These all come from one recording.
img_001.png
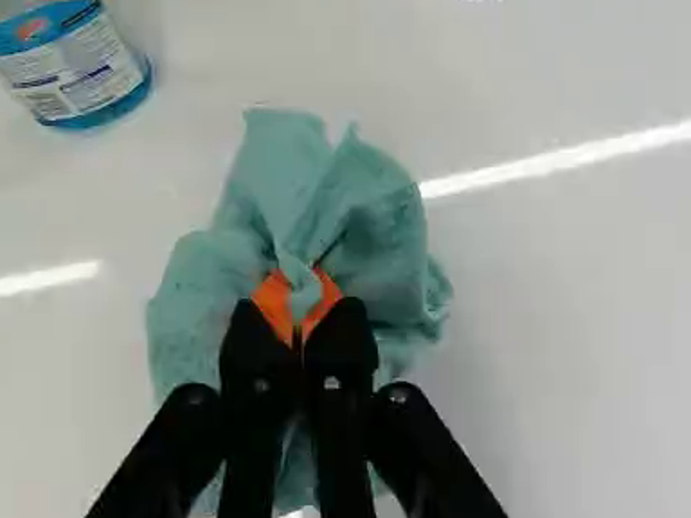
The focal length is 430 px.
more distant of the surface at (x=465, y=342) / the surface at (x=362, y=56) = The surface at (x=362, y=56)
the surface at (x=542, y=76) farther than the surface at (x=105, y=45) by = 8 cm
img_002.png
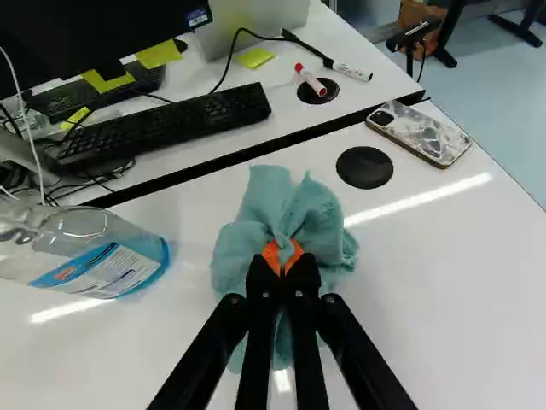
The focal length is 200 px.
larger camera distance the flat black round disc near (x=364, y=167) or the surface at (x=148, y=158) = The surface at (x=148, y=158)
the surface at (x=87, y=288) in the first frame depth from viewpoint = 31 cm
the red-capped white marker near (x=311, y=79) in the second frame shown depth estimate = 43 cm
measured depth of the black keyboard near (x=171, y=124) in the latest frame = 41 cm
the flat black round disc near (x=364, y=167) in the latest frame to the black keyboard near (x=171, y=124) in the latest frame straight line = 38 cm
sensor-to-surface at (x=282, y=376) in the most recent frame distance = 22 cm
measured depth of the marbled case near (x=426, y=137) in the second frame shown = 34 cm
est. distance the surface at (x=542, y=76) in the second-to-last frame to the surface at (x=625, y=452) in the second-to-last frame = 29 cm
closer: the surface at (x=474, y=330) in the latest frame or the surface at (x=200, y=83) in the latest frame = The surface at (x=474, y=330) in the latest frame
